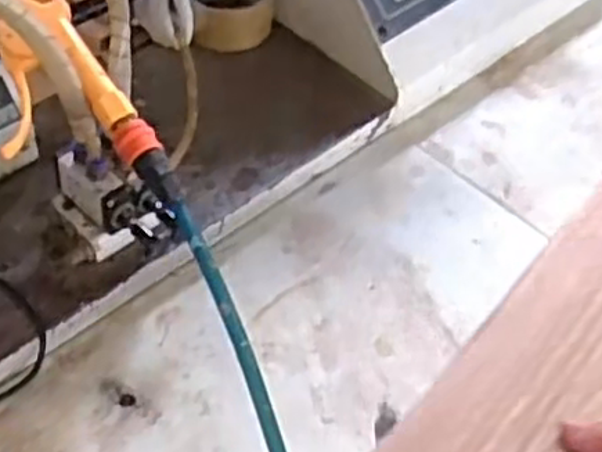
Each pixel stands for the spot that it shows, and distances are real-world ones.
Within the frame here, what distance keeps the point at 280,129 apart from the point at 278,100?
0.038 m

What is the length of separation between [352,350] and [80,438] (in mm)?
200

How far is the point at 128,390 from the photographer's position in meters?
0.608

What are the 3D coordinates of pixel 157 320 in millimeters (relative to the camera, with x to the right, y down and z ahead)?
(-105, 69, 652)

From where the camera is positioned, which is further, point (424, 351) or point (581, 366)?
point (424, 351)

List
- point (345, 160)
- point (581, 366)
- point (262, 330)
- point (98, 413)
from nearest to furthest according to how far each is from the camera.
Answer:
point (581, 366) → point (98, 413) → point (262, 330) → point (345, 160)

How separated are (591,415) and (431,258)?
219 millimetres

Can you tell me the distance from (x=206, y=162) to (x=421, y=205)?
177 mm

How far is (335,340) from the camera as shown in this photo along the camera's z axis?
0.654 metres

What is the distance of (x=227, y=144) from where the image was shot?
2.439 feet

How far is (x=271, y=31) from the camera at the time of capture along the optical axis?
828mm

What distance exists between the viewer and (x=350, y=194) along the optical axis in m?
0.744

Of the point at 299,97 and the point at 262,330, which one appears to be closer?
the point at 262,330

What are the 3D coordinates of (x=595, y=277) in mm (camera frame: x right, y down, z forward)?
(191, 34, 613)

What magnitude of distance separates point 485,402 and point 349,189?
27.7 cm

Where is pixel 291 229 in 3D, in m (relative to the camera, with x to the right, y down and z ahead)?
(-0.008, 0.003, 0.716)

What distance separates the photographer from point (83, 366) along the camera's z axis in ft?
2.038

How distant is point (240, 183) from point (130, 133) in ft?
0.537

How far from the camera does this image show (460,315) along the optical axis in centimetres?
67.2

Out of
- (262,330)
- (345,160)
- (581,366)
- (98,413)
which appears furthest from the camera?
(345,160)

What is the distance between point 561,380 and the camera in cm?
53.0

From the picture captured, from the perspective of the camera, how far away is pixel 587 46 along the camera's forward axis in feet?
2.949

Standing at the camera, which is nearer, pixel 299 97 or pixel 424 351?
pixel 424 351
